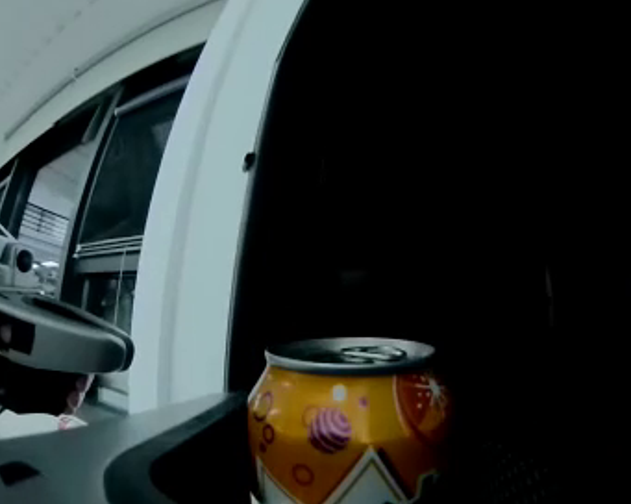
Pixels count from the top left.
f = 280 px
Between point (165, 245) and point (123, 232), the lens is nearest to point (165, 245).
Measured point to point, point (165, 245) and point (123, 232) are 74.1cm apart.
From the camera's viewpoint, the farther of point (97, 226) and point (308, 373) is point (97, 226).
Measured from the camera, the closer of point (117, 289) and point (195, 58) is point (117, 289).
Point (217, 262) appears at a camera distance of 52.5cm.
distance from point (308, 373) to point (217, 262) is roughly 49.4cm
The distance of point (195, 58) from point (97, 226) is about 93.1cm.
